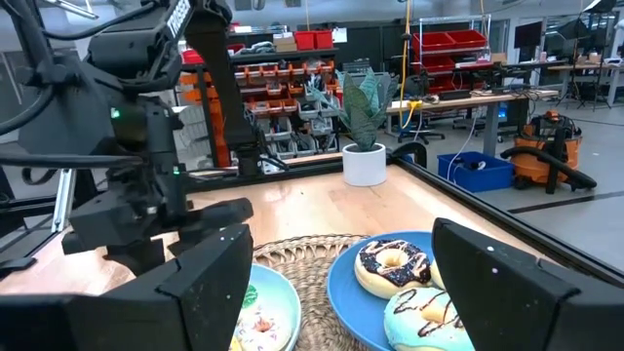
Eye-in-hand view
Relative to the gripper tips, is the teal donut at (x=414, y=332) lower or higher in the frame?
lower
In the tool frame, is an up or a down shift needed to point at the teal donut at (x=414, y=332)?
down
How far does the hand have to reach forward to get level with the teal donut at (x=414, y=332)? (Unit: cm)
9.0
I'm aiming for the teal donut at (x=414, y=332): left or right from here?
right
